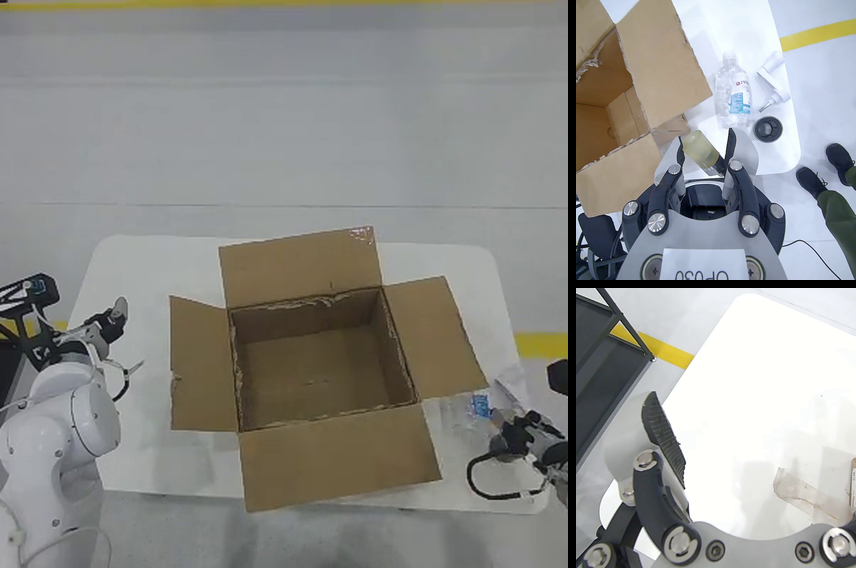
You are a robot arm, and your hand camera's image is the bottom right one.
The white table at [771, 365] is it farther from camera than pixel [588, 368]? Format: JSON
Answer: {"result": false}
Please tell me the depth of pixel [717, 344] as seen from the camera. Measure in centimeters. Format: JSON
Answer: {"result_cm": 46.7}
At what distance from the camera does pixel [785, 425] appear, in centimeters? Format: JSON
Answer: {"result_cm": 41.3}
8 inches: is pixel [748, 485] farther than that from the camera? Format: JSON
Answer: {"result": true}
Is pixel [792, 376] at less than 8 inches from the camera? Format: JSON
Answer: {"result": false}
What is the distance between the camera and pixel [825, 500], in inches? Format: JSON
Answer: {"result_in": 14.7}
